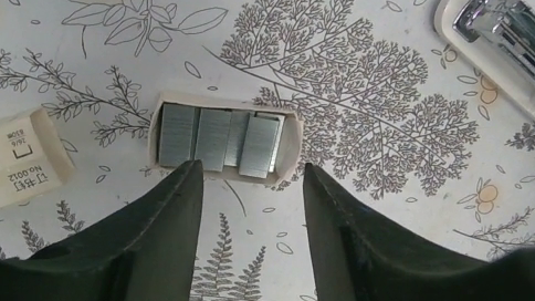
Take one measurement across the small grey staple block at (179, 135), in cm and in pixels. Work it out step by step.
Actual size ~ 1.3 cm
Opposite edges: (160, 134), (192, 137)
Size in the image = sqrt((192 - 160)**2 + (137 - 134)**2) = 32 px
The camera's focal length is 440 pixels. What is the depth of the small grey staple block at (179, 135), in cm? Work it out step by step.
Distance = focal length * actual size / size in the image = 440 * 1.3 / 32 = 17.9 cm
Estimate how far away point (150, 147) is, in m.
0.18
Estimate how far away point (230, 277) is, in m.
0.21
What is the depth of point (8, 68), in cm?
17.0
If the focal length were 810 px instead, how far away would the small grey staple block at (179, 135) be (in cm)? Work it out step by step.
Distance = focal length * actual size / size in the image = 810 * 1.3 / 32 = 32.9 cm
